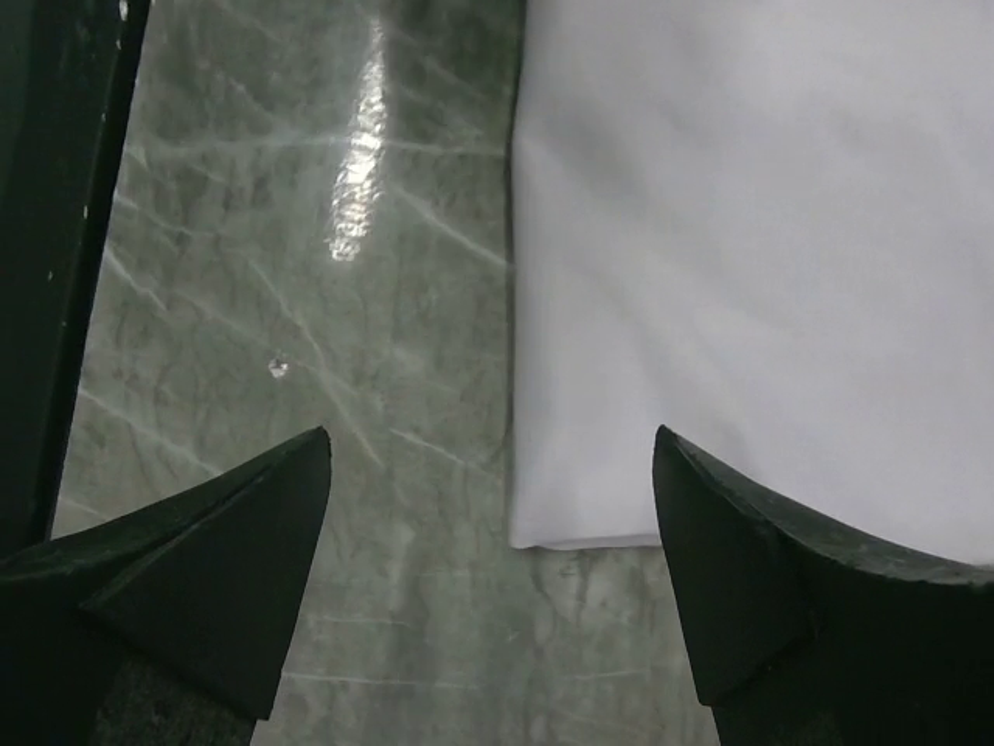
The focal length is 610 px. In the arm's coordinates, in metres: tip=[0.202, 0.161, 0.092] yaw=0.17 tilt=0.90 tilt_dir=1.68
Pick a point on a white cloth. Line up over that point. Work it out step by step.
White cloth: at (754, 179)
Where the gripper would land: (479, 421)
Gap right in the picture ≈ 0.109 m
Gap up in the picture ≈ 0.097 m
Picture right, in the arm's axes = (cos(yaw), sin(yaw)) = (cos(0.17), sin(0.17)) = (0.986, 0.169)
Picture up, in the arm's axes = (-sin(yaw), cos(yaw)) = (-0.169, 0.986)
Move = gap right × picture right + gap up × picture up = 0.109 × (0.986, 0.169) + 0.097 × (-0.169, 0.986) = (0.091, 0.114) m
Goal = tip + move = (0.202, 0.161) + (0.091, 0.114) = (0.293, 0.275) m
Length of the move = √(0.091² + 0.114²) = 0.146 m
Lined up to begin with (within 0.02 m)? 0.146 ≥ 0.02, so no
